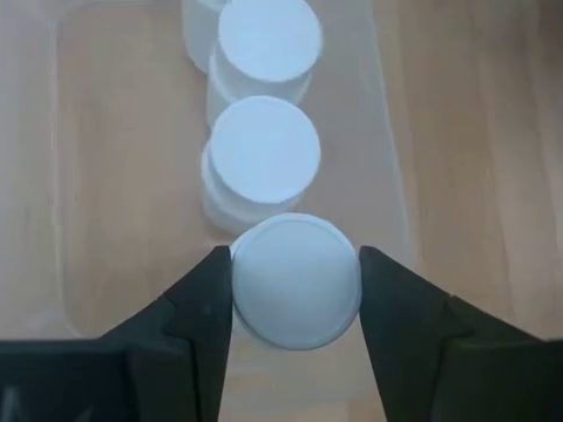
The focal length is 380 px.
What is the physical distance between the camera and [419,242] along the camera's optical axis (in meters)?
0.201

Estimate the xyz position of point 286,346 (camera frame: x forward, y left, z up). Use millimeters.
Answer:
(89, -1, -32)

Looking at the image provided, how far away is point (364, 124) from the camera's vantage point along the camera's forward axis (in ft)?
0.676

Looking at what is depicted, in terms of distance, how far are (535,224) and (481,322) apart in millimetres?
184

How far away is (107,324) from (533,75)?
0.273m

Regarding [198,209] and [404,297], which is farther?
[198,209]

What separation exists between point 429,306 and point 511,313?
0.166m

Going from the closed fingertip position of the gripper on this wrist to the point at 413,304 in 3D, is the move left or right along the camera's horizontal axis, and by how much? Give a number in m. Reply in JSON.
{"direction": "right", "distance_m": 0.024}

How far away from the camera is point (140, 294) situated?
0.167 metres

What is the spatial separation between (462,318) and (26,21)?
22.3 cm

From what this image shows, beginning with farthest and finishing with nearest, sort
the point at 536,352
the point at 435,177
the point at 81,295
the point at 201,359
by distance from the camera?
the point at 435,177, the point at 81,295, the point at 201,359, the point at 536,352

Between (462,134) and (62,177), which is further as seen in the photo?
(462,134)

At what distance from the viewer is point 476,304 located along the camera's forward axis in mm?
202

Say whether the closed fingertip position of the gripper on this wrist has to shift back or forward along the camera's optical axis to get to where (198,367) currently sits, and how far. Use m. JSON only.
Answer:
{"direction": "back", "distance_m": 0.046}

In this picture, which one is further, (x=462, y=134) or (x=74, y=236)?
(x=462, y=134)

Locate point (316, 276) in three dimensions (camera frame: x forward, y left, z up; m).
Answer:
(0.095, -0.008, -0.016)

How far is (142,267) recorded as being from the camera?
0.555ft

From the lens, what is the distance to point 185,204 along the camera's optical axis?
7.02 inches

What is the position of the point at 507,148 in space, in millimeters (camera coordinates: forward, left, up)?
(223, -127, 36)

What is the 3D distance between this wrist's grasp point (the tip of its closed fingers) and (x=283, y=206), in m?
0.022

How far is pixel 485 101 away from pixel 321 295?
189 mm

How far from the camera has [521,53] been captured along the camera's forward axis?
236 mm

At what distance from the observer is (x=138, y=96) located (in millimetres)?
182

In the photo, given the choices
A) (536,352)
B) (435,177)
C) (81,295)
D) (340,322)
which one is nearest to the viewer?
(536,352)

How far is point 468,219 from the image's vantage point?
0.210 metres

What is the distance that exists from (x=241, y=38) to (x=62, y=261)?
4.91 inches

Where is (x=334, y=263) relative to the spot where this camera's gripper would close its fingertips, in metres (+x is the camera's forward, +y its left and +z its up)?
(-0.013, -0.012, 0.005)
